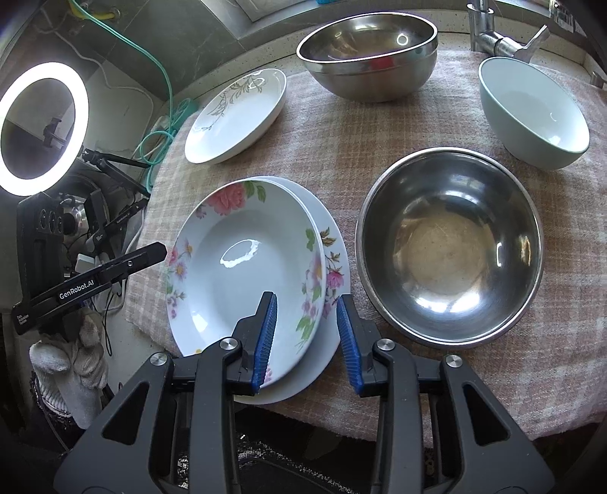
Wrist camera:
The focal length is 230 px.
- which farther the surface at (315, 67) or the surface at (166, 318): the surface at (166, 318)
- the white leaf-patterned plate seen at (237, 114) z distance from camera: 31.9 centimetres
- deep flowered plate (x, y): (247, 266)
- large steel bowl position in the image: (367, 49)
